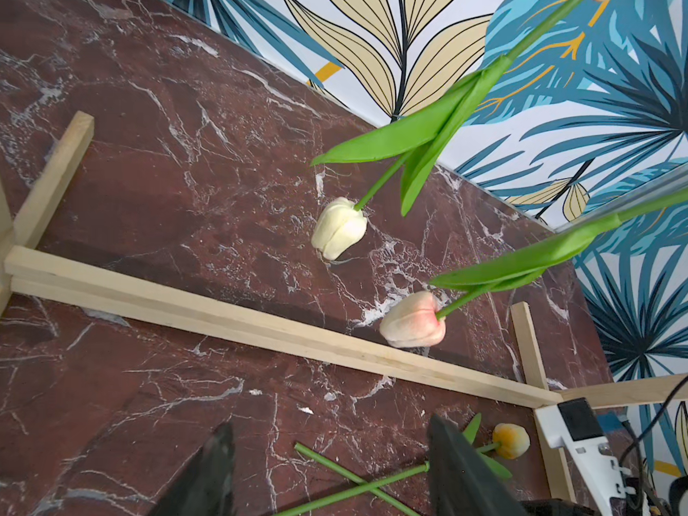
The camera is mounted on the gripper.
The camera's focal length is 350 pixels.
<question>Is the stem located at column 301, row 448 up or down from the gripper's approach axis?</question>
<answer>Down.</answer>
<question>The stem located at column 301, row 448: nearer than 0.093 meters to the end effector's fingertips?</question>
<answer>No.</answer>
